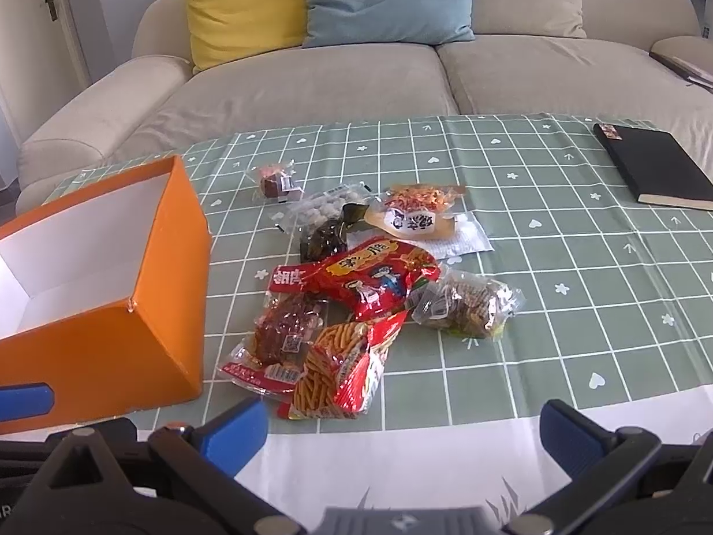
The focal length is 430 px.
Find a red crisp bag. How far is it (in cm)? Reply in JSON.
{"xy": [374, 277], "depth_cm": 33.0}
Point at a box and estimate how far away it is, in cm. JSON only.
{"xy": [82, 297], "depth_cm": 40.6}
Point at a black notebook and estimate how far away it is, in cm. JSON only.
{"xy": [657, 170], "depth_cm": 49.7}
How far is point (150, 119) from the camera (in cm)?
77.5
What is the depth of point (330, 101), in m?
0.715
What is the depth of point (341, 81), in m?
0.770
